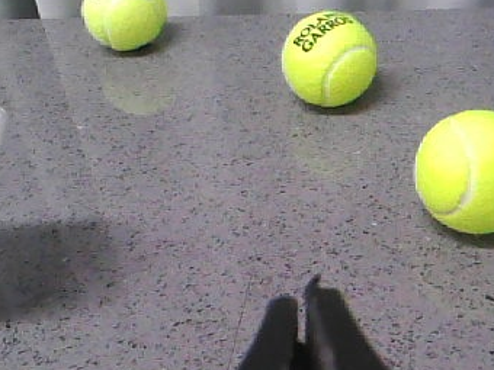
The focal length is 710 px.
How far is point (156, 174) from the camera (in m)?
0.463
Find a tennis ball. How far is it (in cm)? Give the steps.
Position in the image: (480, 171)
Edges: (479, 111), (479, 232)
Size in the image = 232 - 111 = 121 px
Actual size ≈ 6.4 cm
Distance from the camera = focal length · actual size / size in the image = 710 · 6.4 / 121 = 37.6 cm
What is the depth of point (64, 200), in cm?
44.9
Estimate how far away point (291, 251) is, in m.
0.393
